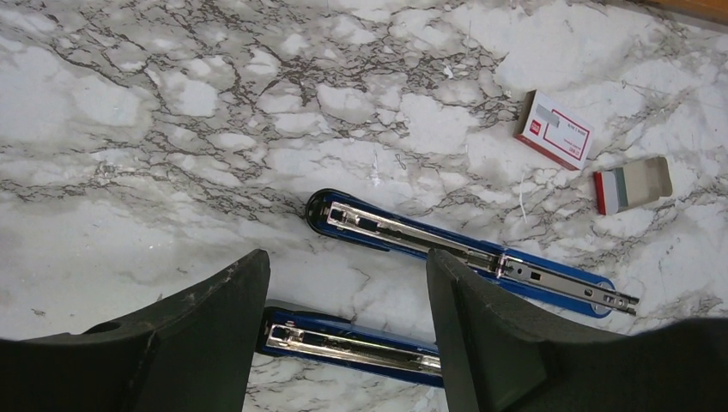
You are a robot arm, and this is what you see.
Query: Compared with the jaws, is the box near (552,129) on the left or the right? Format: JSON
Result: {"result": "right"}
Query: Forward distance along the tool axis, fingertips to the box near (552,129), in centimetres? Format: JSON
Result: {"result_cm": 15.5}
